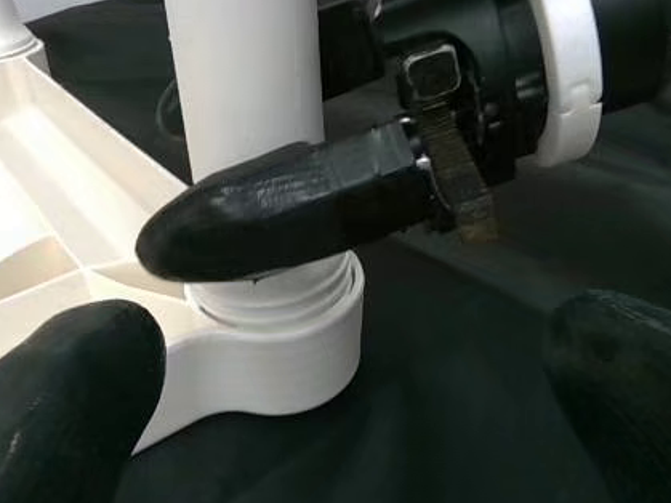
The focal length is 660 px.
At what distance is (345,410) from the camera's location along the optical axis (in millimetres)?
200

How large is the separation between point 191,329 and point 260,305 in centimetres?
2.1

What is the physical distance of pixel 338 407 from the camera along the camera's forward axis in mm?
201

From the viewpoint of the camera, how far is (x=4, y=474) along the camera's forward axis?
0.190 ft

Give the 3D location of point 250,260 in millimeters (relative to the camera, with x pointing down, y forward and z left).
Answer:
(2, 140, 18)

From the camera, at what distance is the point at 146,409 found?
9.2 centimetres

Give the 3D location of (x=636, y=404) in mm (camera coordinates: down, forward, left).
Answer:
(18, 76, -35)

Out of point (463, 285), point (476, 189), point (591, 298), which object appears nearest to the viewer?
point (591, 298)

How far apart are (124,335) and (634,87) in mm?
131

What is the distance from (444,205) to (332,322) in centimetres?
6.0

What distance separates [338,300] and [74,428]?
0.121 metres

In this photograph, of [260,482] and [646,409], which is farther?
[260,482]

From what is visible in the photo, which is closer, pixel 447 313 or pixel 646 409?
pixel 646 409

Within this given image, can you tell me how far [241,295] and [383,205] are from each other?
5.5cm

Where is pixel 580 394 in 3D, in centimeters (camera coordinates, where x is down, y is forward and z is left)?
(1.9, 8.9, -3.3)

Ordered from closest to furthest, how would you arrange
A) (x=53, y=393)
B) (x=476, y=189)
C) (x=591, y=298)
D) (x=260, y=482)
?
(x=53, y=393), (x=591, y=298), (x=476, y=189), (x=260, y=482)

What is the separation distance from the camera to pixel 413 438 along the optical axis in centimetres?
18.9

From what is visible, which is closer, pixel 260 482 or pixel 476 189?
pixel 476 189

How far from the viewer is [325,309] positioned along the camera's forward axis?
181 millimetres

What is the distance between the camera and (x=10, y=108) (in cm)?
36.7

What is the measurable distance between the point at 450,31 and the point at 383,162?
1.33 inches

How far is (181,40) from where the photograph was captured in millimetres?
149

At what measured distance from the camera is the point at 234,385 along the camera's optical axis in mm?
187
